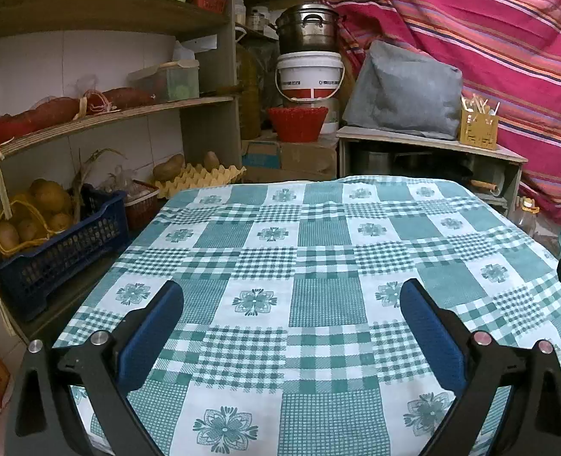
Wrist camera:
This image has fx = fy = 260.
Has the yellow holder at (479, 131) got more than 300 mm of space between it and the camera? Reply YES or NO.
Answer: YES
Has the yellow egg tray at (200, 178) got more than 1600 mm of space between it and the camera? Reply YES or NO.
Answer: NO
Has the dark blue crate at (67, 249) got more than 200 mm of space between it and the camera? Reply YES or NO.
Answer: YES
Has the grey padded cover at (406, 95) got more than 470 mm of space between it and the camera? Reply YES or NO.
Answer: YES
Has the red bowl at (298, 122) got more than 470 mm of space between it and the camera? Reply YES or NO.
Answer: YES
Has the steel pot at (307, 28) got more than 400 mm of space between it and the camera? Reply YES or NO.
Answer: YES
